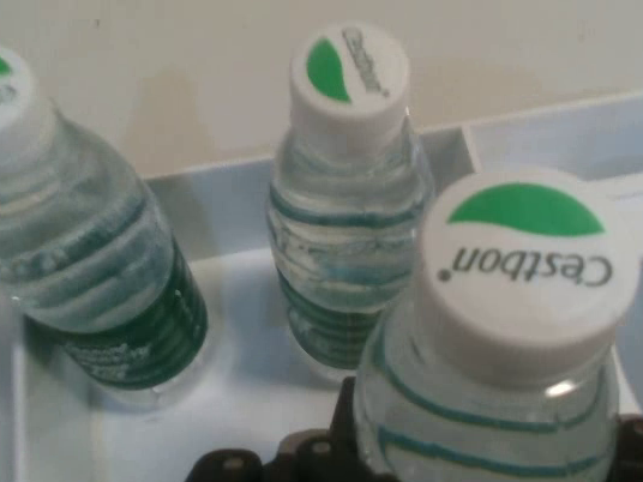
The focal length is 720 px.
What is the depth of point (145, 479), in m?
0.332
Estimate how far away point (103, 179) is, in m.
0.226
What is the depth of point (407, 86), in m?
0.187
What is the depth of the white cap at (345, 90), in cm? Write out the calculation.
True span: about 3.0 cm
Endpoints: (290, 90), (408, 90)
Span in pixels = 408 - 290 = 118 px
Depth = focal length * true span / span in pixels = 720 * 3.0 / 118 = 18.3 cm
